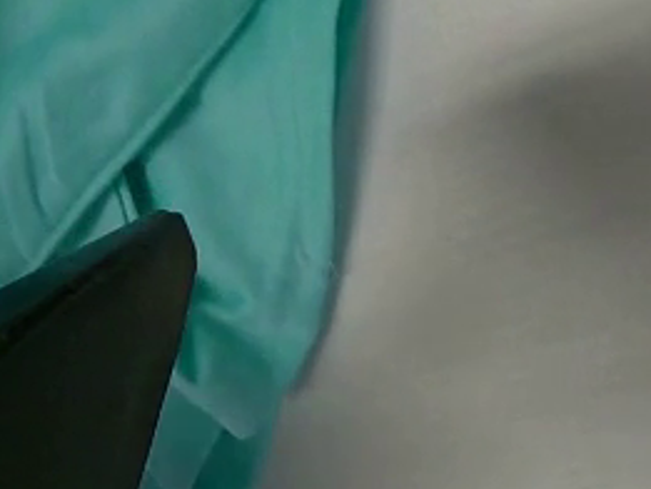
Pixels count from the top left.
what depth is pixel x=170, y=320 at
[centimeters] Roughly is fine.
Roughly 15 cm
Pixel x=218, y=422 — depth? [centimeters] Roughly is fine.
Roughly 27 cm
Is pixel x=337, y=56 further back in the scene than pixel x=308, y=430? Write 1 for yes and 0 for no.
0
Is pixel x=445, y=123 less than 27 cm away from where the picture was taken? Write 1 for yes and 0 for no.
1
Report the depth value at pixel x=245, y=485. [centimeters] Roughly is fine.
Roughly 30 cm
